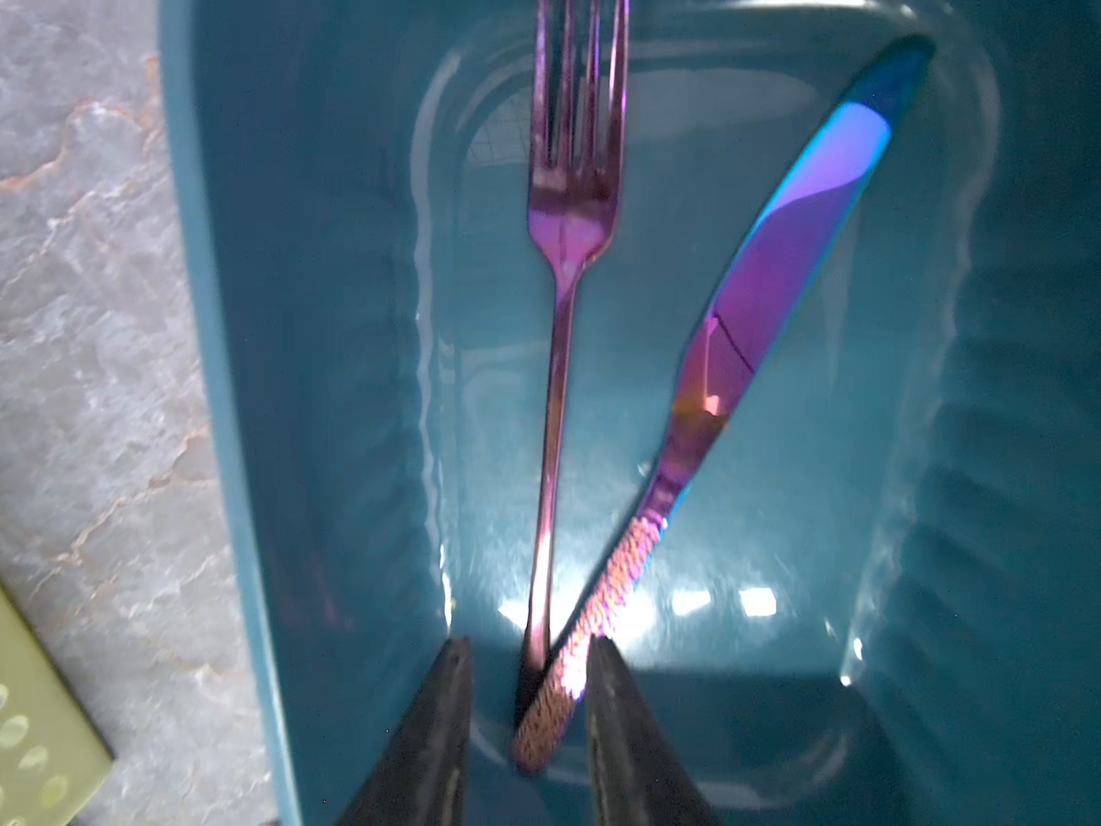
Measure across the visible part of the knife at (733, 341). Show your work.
True size ≈ 21.5 cm
Endpoints: (512, 746), (899, 40)
Size in pixels = √((899 − 512)² + (746 − 40)²) = 805 px
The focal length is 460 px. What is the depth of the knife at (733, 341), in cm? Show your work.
Depth = focal length × true size ÷ size in pixels = 460 × 21.5 ÷ 805 = 12.3 cm
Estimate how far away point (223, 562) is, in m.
0.177
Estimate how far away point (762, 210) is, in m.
0.116
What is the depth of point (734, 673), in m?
0.149
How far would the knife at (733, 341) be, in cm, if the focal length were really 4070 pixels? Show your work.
Depth = focal length × true size ÷ size in pixels = 4070 × 21.5 ÷ 805 = 108.7 cm
